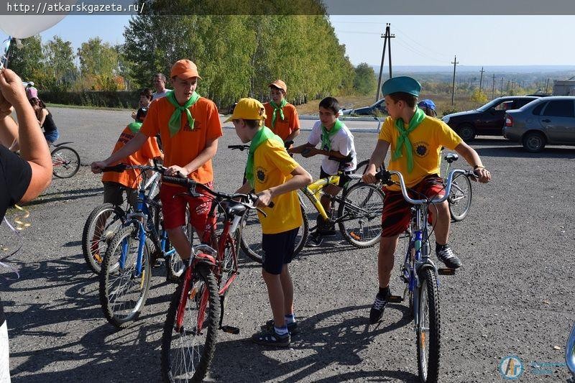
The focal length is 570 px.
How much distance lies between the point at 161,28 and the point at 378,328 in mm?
50706

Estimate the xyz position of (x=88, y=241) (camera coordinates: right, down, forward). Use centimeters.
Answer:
(-197, 49, 565)

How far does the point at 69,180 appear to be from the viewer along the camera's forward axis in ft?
38.1

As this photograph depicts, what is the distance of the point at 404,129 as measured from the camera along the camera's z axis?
15.2 ft

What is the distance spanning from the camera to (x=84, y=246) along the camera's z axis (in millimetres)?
5699

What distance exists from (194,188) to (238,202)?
36 cm

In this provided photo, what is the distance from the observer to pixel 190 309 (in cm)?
384

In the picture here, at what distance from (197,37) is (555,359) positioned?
5015 cm

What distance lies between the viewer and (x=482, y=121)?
2012 centimetres

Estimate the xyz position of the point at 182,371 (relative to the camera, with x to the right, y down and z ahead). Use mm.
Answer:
(-717, 1236, 3920)

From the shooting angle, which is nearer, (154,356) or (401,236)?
(154,356)

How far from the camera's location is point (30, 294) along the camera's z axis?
18.1 ft

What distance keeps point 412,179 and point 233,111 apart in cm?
160

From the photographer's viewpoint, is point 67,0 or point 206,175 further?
point 206,175

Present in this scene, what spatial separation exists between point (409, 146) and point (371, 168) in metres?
0.40

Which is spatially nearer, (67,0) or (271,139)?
(67,0)

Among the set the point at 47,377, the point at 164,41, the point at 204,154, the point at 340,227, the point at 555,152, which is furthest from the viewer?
the point at 164,41

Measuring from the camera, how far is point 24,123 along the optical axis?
2.20 m

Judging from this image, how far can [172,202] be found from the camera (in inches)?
187

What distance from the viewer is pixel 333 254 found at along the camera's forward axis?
271 inches

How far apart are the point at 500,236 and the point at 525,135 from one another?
10.6 meters

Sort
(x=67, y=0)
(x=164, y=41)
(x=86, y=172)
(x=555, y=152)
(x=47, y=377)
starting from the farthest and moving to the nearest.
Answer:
(x=164, y=41) → (x=555, y=152) → (x=86, y=172) → (x=47, y=377) → (x=67, y=0)

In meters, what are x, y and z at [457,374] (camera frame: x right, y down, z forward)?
(1.21, 1.30, 4.06)
